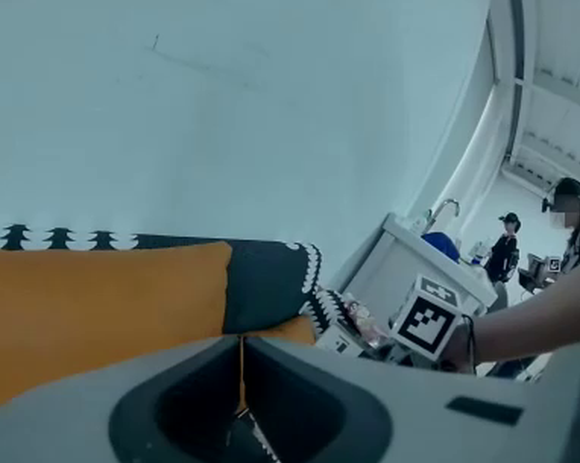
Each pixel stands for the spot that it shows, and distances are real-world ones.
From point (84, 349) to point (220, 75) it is 16.5 inches.
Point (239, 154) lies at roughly 15.4 inches from the camera.
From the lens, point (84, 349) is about 6.8 inches away.
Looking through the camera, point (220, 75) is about 11.7 inches away.
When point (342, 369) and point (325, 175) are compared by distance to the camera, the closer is point (342, 369).
